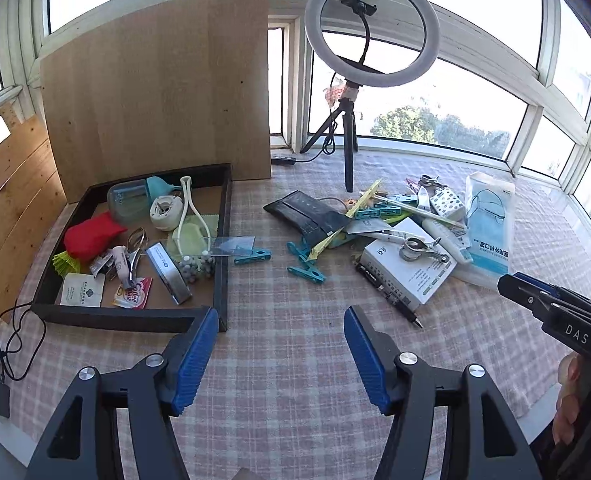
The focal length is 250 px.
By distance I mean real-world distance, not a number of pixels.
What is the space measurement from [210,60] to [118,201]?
30.7cm

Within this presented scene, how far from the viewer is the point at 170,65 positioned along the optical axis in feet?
1.111

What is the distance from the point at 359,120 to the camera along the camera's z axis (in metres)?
0.611

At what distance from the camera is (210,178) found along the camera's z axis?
18.81 inches

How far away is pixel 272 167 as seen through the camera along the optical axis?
21.60 inches

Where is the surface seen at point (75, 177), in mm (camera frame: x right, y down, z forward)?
(-539, -158, 418)

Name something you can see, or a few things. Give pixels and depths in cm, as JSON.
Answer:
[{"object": "wooden board", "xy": [156, 87], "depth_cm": 35.8}, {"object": "white box", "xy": [405, 277], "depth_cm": 32.4}, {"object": "mask packet", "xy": [490, 221], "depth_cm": 37.4}, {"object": "red pouch", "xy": [91, 235], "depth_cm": 32.1}, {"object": "metal tin", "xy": [168, 271], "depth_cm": 27.0}, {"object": "tripod", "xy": [350, 132], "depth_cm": 46.4}]

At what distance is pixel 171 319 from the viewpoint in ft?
0.845

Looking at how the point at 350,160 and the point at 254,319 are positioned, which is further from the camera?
the point at 350,160

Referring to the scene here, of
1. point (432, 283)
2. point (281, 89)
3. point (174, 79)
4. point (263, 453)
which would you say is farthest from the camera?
point (281, 89)

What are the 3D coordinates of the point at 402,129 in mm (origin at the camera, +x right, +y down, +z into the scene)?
(317, -324, 634)

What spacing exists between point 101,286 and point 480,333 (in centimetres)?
61.7

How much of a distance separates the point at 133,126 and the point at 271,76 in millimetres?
329

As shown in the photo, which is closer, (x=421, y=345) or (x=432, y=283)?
(x=421, y=345)

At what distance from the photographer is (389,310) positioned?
1.075 ft

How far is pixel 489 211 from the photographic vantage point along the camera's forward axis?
38.2 centimetres

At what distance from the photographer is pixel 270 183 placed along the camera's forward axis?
50.6 cm

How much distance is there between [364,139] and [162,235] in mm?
563
